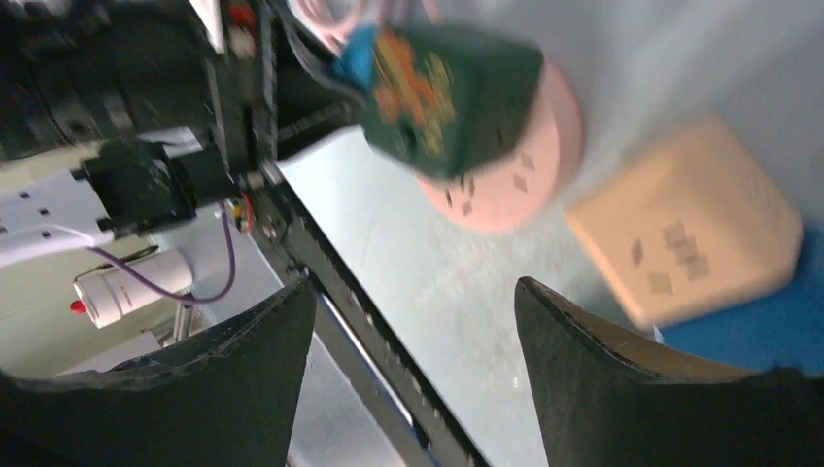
Does hugging the left side of the frame give less or more clearance from the tan block at pixel (688, 226) than hugging the right side?
more
If a depth image from this camera shows near things brighter, would the red cap at pixel (78, 308) appear darker than the tan block at pixel (688, 226)?
yes
Which way should the camera pan to bring the tan block at pixel (688, 226) to the middle of the frame: left or right?
right
Suppose the red cap at pixel (78, 308) gets bumped rightward in the photo. Does that move it toward the centre?
yes
Consider two claims. First: the tan block at pixel (688, 226) is farther from the lens than the red cap at pixel (78, 308). Second: the red cap at pixel (78, 308) is farther from the lens than the tan block at pixel (688, 226). Which one is wrong, the first claim or the second claim?
the first claim
Sliding the red cap at pixel (78, 308) straight sideways out of the frame, which way is the shorter trip, left or right?
left
